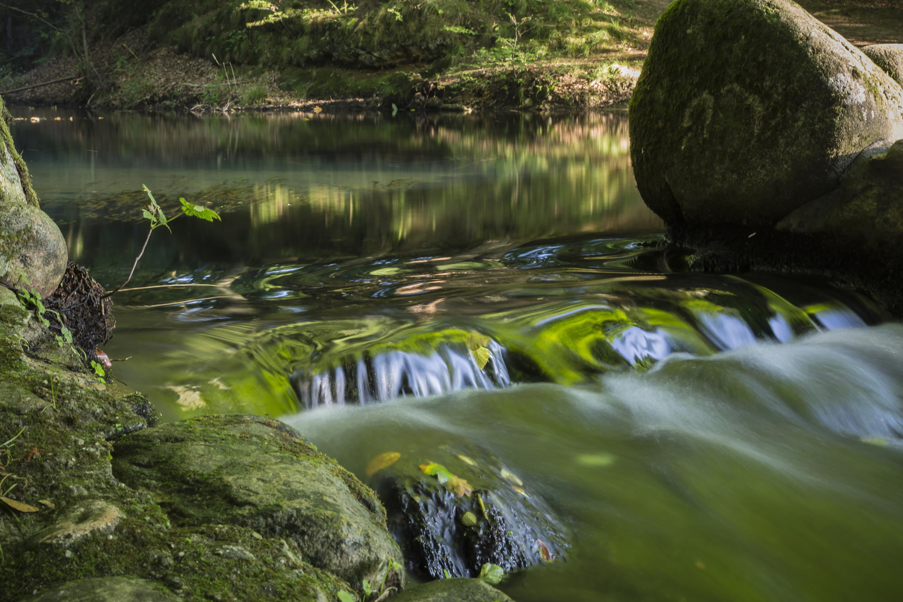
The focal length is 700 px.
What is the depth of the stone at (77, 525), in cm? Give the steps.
Edge pixels: (29, 541), (125, 514)
Physical size ≈ 22.8 cm
Size in pixels = √((125 − 29)² + (541 − 514)²) = 100 px
Depth = focal length × physical size / size in pixels = 700 × 22.8 / 100 = 159.6 cm
